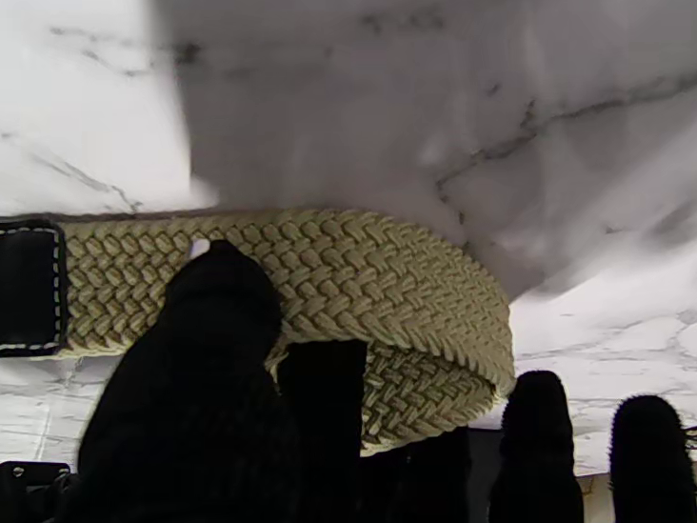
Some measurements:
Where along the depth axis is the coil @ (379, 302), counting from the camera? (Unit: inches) 4.4 in.
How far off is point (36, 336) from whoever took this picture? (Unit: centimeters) 13.4 cm.
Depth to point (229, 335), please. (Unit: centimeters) 7.9 cm.
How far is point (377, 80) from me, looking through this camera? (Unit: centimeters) 9.0 cm.
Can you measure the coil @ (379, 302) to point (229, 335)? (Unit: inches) 1.6 in.
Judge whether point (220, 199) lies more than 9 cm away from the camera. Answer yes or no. Yes.
